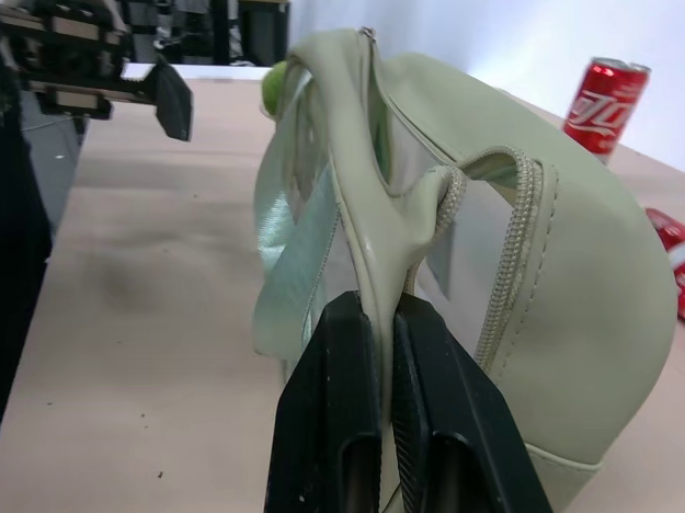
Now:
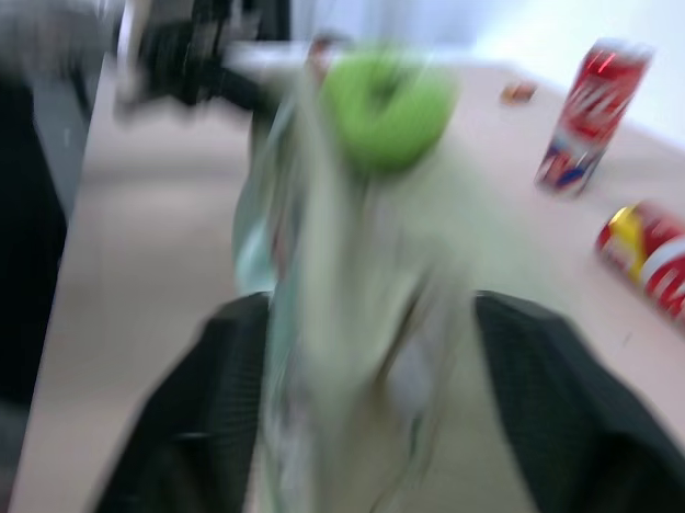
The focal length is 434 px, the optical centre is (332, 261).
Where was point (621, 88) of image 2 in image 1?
[622, 101]
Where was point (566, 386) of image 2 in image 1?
on the gripper
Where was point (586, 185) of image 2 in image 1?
hidden
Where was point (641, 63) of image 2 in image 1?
[641, 74]
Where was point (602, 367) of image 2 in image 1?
on the gripper
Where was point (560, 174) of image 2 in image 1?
hidden
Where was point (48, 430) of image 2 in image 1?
[31, 424]
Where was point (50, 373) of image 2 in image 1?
[37, 365]
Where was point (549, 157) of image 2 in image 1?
hidden
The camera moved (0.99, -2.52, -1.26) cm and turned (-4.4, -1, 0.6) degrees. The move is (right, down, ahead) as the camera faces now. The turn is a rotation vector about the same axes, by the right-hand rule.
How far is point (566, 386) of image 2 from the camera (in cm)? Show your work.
Match in image 1: it moves with the camera, so can't triangulate
Estimated depth: about 6.6 cm
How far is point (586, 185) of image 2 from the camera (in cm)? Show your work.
Match in image 1: hidden, so can't triangulate
Estimated depth: about 47.6 cm
